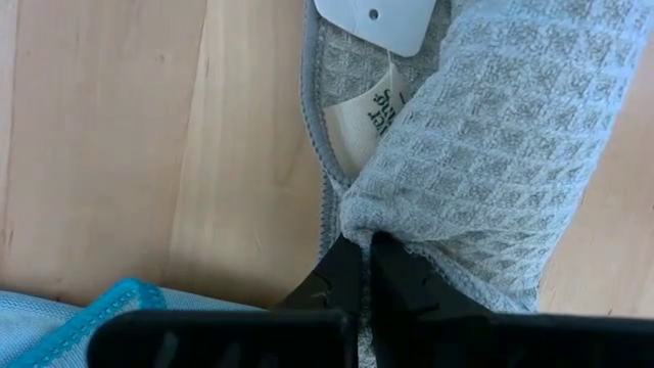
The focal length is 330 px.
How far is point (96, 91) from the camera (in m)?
0.086
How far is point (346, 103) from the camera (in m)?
0.095
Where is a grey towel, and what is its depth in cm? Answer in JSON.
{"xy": [471, 182], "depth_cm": 8.7}
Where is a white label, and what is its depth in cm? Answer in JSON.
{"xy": [360, 119], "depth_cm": 9.6}
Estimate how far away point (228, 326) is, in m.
0.034
